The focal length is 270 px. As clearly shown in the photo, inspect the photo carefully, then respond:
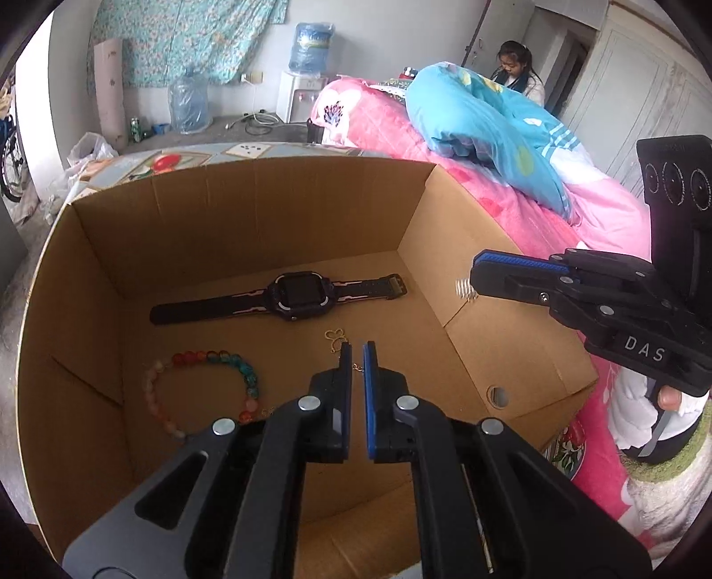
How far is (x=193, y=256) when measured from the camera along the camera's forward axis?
194 mm

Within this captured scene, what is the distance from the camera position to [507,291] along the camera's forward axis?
12.1 centimetres

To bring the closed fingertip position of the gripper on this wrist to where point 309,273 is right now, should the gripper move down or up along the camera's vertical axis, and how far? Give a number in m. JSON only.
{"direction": "up", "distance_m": 0.043}

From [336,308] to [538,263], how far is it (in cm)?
16.4

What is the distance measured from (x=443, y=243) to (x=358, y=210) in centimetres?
8.1

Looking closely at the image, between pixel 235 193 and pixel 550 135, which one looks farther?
pixel 550 135

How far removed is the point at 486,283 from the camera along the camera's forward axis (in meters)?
0.130

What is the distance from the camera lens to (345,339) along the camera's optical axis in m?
0.220

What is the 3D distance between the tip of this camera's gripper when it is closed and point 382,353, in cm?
9.4

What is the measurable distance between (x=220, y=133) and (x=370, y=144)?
4.418 feet

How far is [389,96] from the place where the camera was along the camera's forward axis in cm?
58.9

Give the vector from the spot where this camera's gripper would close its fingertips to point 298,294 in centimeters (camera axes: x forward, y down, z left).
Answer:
(9.2, -2.6, 4.9)

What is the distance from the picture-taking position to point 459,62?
1.637 meters

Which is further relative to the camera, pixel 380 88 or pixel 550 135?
pixel 380 88

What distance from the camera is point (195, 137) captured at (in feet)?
4.167

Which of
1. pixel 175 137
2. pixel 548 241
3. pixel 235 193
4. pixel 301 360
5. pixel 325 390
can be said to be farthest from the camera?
pixel 175 137

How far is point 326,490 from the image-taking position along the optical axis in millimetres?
143

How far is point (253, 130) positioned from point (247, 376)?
5.647ft

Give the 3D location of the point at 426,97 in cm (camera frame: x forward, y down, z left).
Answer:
(39.4, -33.0, -12.2)

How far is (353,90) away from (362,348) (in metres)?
0.687

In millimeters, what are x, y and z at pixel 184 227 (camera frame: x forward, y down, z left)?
(172, -42, 129)

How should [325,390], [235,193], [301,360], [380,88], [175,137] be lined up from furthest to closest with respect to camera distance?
[175,137] > [380,88] > [301,360] > [235,193] > [325,390]

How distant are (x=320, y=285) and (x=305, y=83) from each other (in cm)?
178.1

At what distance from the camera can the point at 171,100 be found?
111.0cm

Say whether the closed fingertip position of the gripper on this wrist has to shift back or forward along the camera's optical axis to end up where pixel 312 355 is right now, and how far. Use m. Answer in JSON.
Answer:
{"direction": "forward", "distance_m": 0.073}

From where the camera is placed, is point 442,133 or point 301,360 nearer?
point 301,360

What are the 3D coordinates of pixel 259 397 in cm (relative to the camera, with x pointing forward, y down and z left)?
(17.3, 8.0, 6.9)
